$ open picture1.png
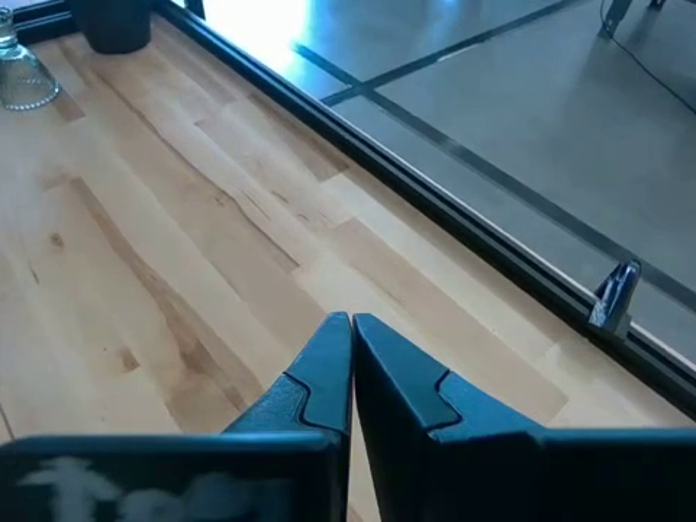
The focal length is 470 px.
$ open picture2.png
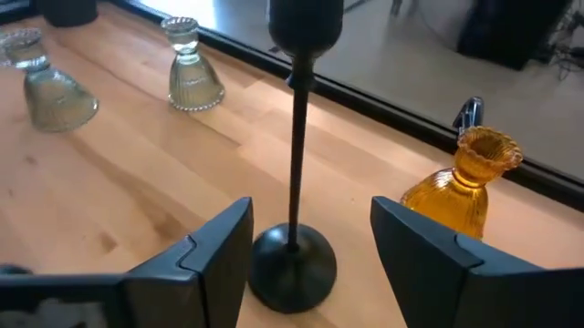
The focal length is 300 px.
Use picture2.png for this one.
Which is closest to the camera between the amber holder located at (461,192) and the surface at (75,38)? amber holder located at (461,192)
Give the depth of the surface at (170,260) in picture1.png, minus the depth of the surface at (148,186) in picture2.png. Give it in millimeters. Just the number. 107
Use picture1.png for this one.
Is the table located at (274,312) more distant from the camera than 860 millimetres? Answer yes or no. No
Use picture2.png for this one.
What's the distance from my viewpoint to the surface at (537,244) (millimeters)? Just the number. 244
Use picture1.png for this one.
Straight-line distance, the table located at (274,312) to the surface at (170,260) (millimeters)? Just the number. 104
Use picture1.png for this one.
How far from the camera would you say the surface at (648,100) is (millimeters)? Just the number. 2218
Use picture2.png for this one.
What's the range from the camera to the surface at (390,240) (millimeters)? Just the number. 91
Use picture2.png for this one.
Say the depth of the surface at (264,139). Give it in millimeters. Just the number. 326
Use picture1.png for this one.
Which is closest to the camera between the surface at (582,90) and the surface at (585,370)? surface at (585,370)
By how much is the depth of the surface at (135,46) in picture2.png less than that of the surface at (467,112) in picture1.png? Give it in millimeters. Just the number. 1615
